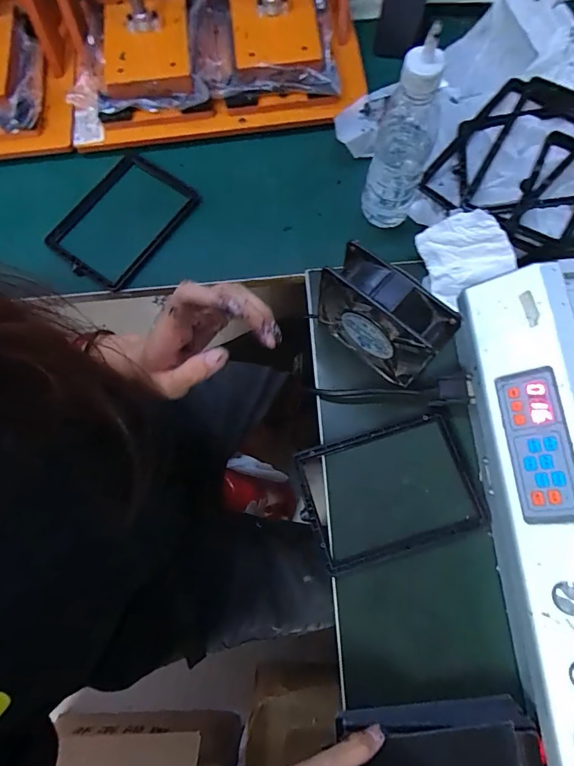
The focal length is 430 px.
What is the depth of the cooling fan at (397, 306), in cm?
40.6
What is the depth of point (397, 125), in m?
0.403
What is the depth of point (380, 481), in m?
0.411
